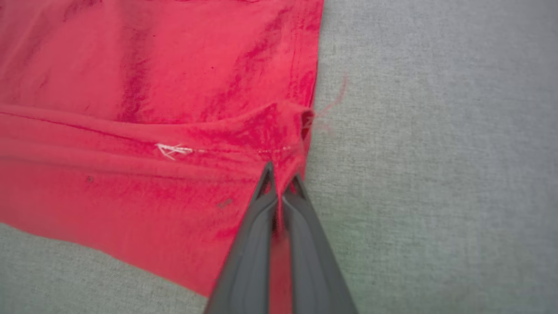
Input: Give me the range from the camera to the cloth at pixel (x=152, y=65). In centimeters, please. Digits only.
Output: 16.5
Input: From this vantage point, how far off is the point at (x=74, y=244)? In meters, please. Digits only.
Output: 0.128
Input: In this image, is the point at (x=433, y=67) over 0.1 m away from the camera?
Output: Yes.
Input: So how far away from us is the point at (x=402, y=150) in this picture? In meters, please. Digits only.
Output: 0.133
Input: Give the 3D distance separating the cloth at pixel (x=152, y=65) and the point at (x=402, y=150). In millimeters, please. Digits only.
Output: 191
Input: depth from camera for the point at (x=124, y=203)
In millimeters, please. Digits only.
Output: 130
